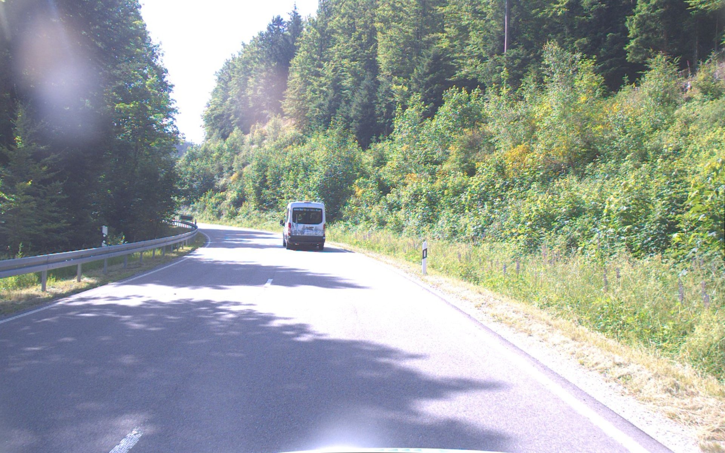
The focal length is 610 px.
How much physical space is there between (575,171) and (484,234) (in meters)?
7.90

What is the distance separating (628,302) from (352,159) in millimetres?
52855

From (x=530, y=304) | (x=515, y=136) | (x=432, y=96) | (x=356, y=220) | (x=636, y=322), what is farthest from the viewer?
(x=432, y=96)

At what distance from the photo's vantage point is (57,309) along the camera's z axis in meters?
10.9

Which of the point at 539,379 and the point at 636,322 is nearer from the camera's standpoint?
the point at 539,379

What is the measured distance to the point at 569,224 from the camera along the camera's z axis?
20.2 meters

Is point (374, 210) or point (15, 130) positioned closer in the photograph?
point (15, 130)

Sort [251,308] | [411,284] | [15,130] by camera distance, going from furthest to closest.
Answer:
[15,130], [411,284], [251,308]

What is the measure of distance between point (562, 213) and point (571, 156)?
24.4ft

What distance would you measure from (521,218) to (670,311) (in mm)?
13715

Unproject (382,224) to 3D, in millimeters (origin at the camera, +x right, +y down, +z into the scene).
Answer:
(1007, 140, 44231)

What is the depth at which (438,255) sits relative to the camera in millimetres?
24531

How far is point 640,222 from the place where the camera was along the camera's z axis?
51.4ft

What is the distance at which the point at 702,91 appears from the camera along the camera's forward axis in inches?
1144

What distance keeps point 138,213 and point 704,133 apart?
103 ft

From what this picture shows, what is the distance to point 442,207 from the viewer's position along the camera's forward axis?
35732mm

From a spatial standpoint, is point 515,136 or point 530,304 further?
point 515,136

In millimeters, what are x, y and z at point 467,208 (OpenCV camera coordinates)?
(4563, -627, 28104)

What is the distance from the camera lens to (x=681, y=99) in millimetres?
30502

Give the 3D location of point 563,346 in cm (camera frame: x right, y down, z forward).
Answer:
(248, 150, 778)

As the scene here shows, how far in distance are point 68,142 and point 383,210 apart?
88.4 feet

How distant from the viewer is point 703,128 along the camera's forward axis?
2407cm

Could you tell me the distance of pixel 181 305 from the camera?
11.3 m
